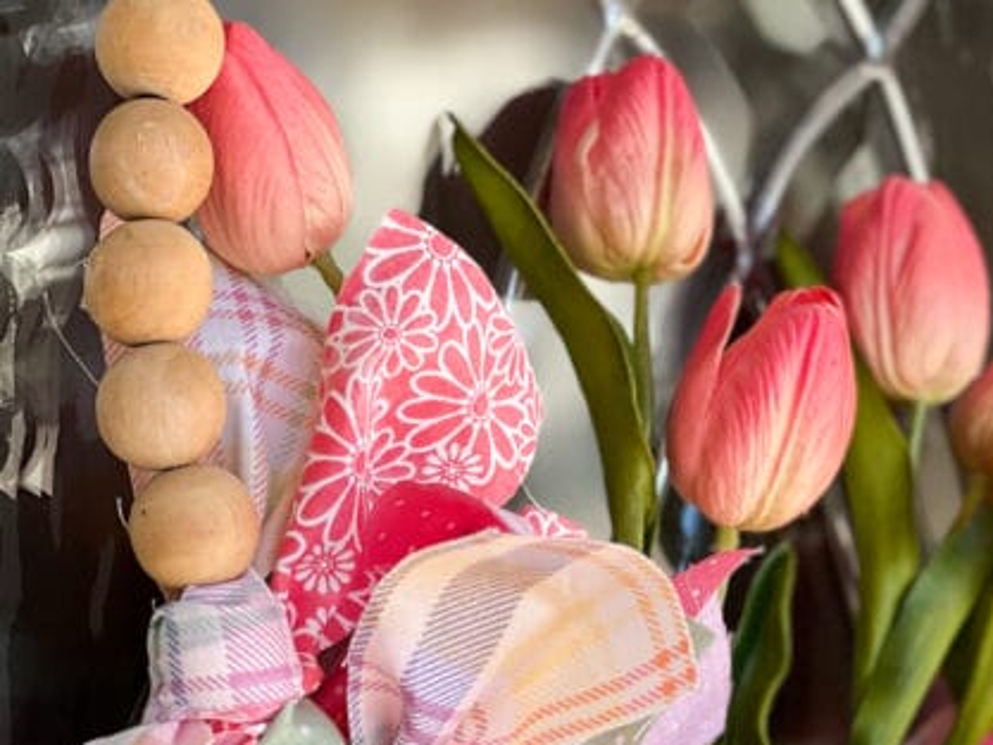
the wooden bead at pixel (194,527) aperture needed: 1.9 cm
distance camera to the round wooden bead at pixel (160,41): 57.5 cm
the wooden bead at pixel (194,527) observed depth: 56.3 cm
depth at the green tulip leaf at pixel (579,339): 62.7 cm
